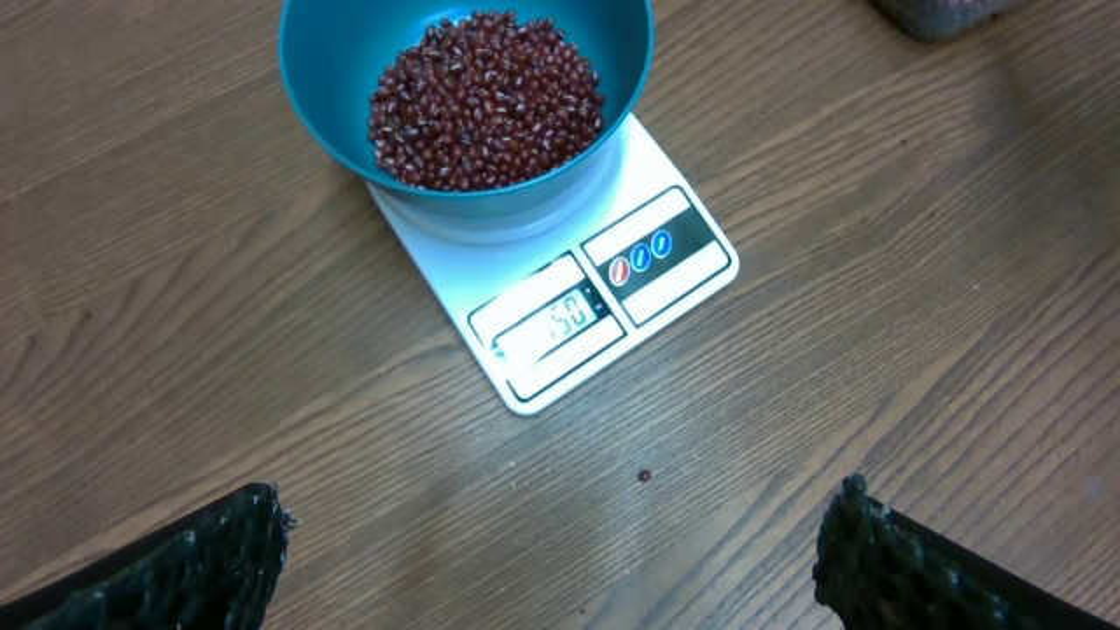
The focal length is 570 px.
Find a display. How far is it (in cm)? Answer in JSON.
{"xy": [553, 324], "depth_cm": 30.5}
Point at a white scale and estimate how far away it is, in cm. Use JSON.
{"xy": [562, 286], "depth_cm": 30.8}
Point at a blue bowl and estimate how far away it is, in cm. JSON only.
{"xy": [343, 35], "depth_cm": 28.4}
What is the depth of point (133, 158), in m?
0.349
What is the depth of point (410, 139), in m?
0.292
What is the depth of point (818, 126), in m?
0.358
